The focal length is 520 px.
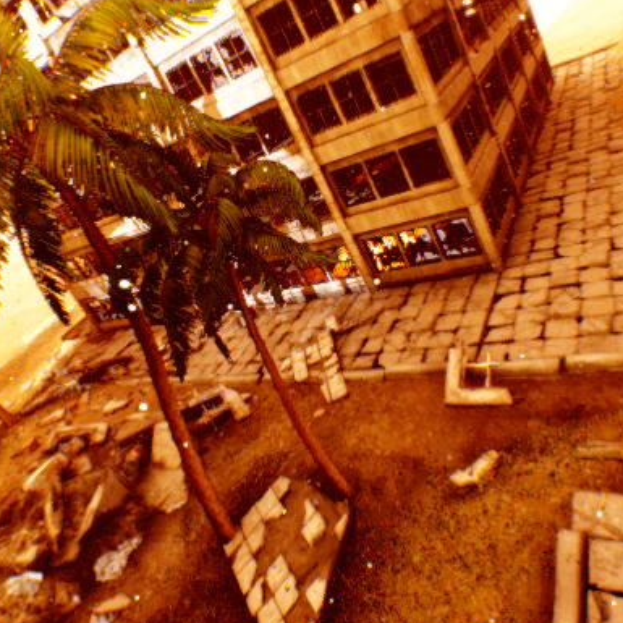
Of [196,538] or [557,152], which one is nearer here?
[196,538]

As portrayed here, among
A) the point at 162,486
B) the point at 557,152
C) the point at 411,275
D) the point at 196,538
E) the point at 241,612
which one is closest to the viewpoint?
the point at 241,612

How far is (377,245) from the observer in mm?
24177

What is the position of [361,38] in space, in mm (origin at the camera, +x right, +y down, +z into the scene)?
(1585, -8638, 15203)

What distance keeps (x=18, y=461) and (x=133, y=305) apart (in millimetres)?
14116

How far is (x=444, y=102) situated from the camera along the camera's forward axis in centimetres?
1606

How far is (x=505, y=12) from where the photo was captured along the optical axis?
1053 inches

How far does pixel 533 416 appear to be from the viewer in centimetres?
1292

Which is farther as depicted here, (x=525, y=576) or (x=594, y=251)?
(x=594, y=251)

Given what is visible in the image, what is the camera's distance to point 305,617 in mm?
10740

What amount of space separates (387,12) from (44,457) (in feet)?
64.8

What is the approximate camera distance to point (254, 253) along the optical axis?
9.58 meters

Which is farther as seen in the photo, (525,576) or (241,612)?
(241,612)

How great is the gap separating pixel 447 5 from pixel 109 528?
20.2 meters

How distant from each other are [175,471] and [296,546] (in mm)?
5354

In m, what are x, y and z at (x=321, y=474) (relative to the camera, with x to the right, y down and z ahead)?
(0.21, 3.93, 13.77)

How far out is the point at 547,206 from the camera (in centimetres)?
2070

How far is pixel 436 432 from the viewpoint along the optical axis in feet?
44.8

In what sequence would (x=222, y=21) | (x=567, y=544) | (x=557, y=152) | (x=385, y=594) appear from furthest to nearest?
(x=557, y=152)
(x=222, y=21)
(x=385, y=594)
(x=567, y=544)

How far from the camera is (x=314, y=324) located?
69.4 feet

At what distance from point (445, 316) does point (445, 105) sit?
6899 millimetres

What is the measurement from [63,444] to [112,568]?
7.21m

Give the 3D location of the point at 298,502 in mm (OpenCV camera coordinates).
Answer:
(-324, 4228, 12706)
